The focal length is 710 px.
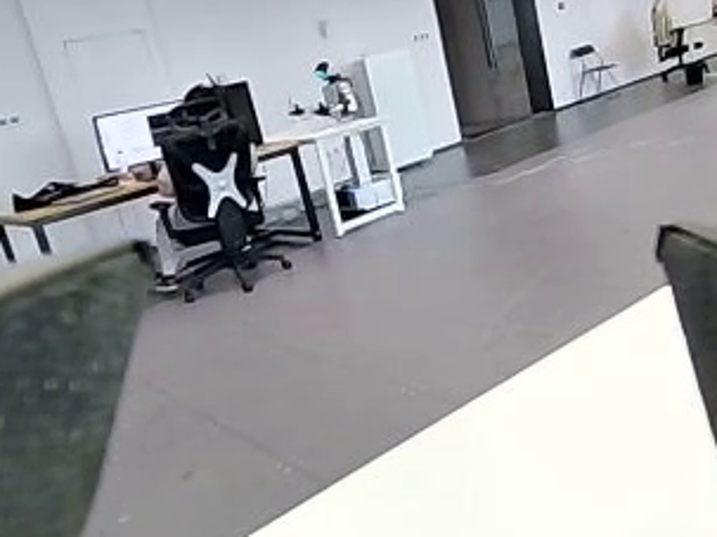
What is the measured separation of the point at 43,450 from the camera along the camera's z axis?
71mm

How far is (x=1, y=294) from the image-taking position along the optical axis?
67 mm

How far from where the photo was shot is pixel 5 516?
6.6cm

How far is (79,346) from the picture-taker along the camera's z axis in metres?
0.078

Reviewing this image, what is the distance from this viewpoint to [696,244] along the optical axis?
87mm
